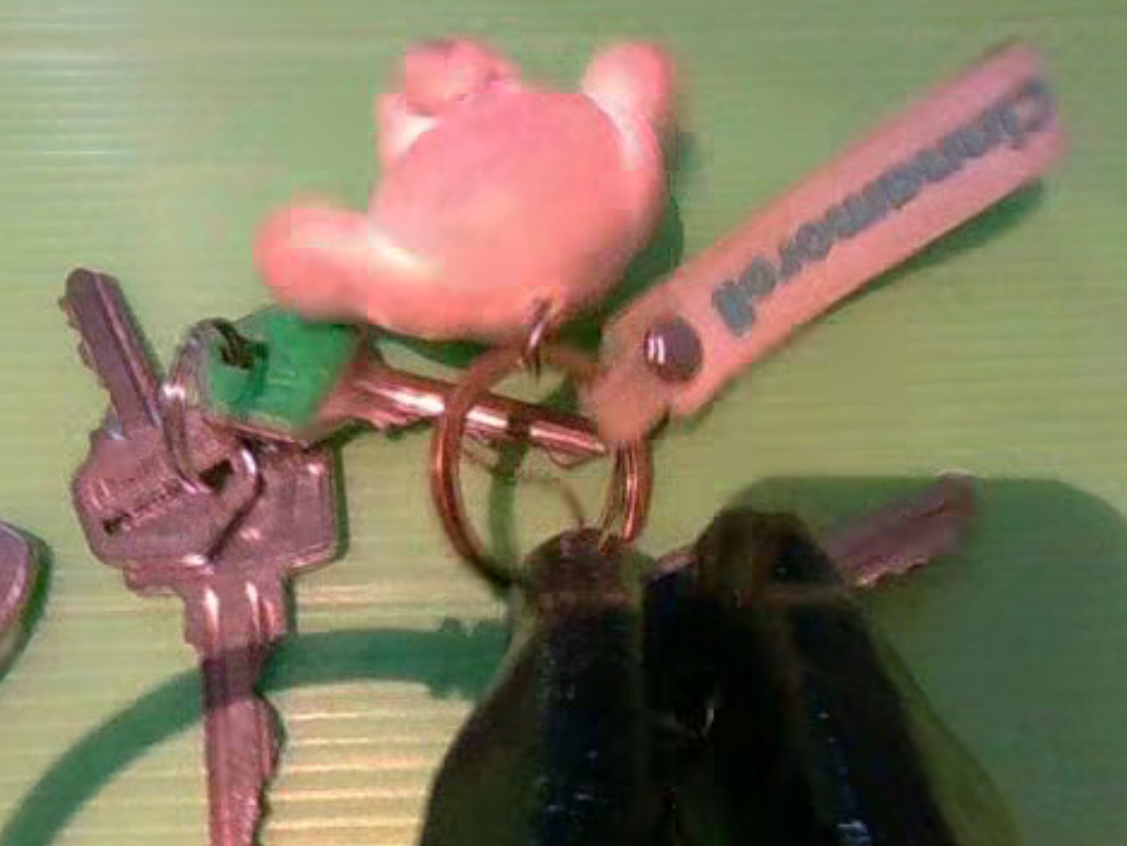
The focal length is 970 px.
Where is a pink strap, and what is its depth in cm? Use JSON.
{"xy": [979, 138], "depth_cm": 11.4}
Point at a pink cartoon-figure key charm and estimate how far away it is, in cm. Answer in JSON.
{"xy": [515, 203], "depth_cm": 10.6}
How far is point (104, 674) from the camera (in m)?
0.110
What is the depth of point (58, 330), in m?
0.125
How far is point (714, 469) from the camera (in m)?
0.116
